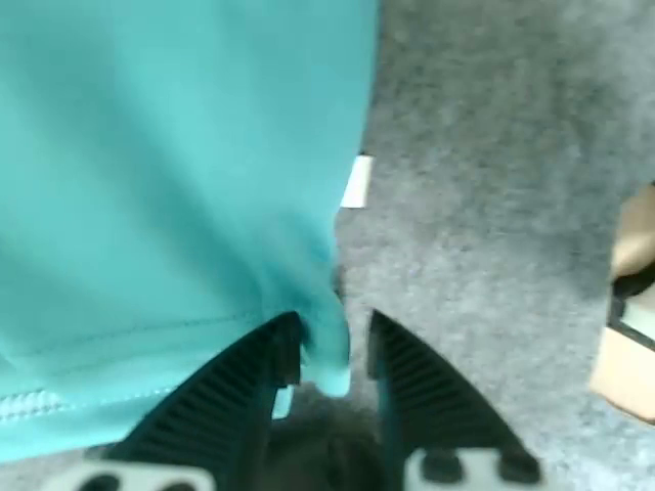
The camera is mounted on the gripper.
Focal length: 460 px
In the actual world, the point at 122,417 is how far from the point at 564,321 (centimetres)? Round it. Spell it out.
fifteen centimetres
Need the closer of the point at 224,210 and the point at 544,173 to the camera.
the point at 224,210
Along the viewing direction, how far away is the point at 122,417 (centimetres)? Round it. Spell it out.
thirteen centimetres
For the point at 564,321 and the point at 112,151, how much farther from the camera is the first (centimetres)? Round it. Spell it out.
six centimetres
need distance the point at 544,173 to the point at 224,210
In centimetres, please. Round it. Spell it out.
nine centimetres
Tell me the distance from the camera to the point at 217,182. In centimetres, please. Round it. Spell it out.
eleven centimetres
